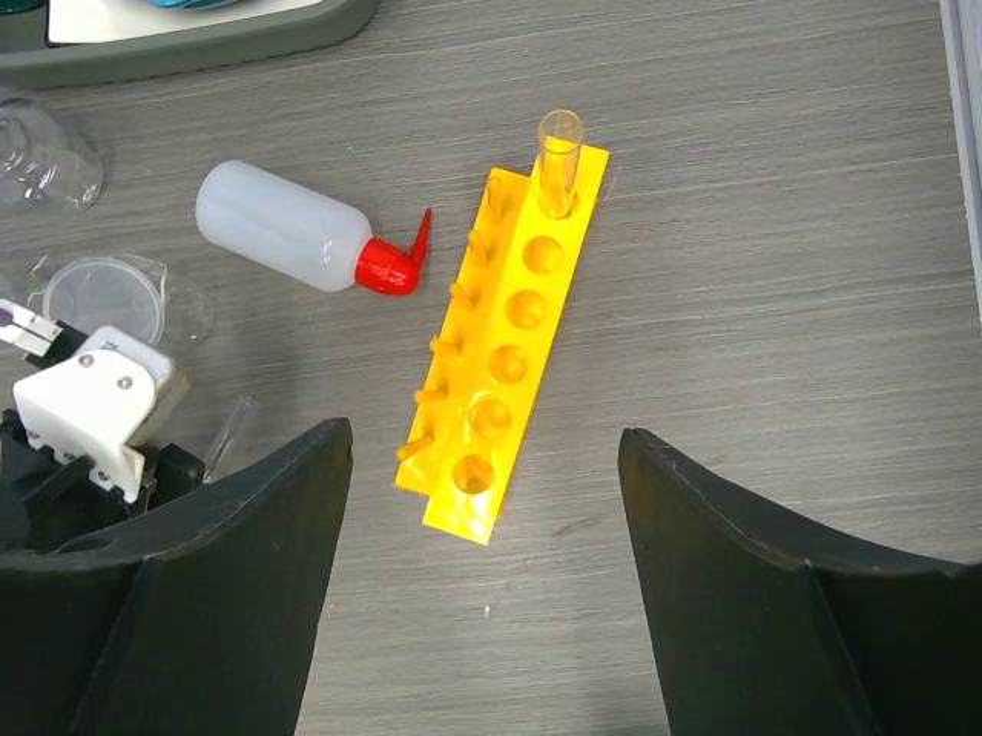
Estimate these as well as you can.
Measure how far the squeeze bottle seen at (x=309, y=236) is from the gripper's fingertips. In mm, please.
278 mm
Give the along-axis distance from the fingertip plane to the red nozzle seen at (x=387, y=269). In mm, please.
214 mm
Could you work out how far sideways the hand must move to line up with the red nozzle seen at (x=387, y=269) in mm?
66 mm left
